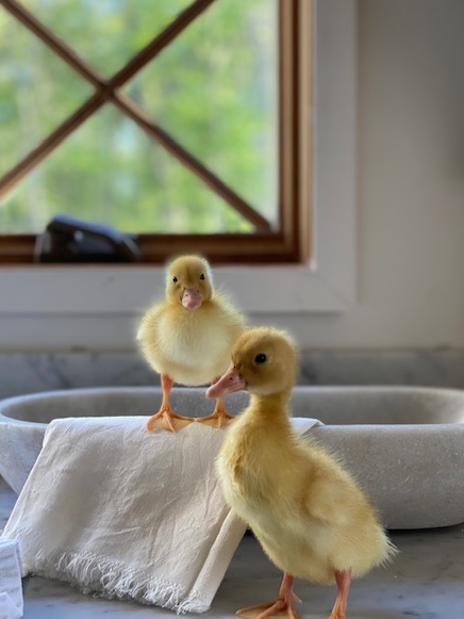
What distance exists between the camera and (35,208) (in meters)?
1.46

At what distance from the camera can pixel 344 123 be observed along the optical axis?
4.07 ft

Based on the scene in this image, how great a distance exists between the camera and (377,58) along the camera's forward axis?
1255 mm

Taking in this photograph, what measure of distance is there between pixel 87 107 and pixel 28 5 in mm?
194

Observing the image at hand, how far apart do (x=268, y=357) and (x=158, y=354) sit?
18cm

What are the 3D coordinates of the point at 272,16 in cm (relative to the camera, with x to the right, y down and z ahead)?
(7, -47, 141)

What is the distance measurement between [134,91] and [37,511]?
849 millimetres

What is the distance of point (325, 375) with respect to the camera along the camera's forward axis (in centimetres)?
124

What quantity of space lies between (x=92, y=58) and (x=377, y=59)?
481mm

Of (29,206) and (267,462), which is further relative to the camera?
(29,206)

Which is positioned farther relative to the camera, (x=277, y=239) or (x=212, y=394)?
(x=277, y=239)

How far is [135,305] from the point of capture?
4.12ft

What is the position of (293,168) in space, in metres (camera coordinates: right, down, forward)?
(0.09, -0.22, 1.36)

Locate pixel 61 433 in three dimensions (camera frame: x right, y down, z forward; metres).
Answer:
(-0.16, 0.12, 0.83)

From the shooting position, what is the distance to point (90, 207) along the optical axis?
4.82 feet

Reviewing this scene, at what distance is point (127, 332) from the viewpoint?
1268 mm

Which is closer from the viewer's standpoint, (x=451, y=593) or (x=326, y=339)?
(x=451, y=593)

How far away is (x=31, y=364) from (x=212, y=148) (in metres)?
0.48

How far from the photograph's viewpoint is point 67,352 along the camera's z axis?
1262 millimetres

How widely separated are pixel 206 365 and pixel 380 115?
63cm

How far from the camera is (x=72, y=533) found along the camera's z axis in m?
0.79
